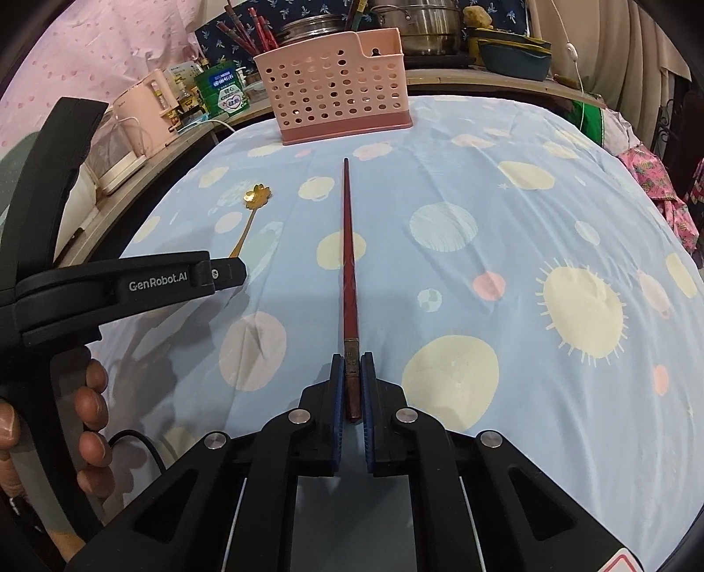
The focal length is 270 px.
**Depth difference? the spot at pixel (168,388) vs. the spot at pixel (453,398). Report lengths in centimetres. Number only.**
3.0

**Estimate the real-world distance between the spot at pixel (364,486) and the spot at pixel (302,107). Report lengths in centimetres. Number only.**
38.9

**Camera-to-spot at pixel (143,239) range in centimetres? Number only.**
27.2

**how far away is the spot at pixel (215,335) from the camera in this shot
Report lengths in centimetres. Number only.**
15.5

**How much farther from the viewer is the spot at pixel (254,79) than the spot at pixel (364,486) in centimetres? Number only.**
70.9

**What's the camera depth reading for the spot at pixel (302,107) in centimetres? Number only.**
29.2

